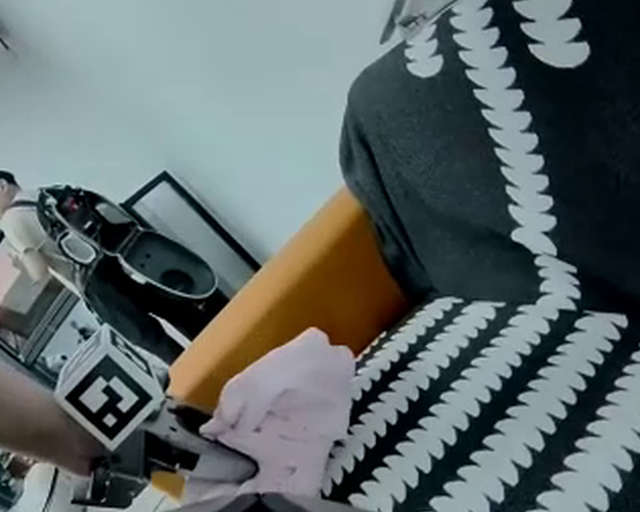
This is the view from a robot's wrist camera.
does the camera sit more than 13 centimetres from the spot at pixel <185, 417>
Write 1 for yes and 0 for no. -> 1
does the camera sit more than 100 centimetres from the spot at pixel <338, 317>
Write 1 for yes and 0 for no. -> 0
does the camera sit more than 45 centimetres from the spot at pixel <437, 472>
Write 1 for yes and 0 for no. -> 0
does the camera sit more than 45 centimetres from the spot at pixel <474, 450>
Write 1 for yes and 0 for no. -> 0
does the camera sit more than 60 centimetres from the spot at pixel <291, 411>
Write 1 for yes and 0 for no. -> 0
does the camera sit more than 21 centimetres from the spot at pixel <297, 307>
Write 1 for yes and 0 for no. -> 1
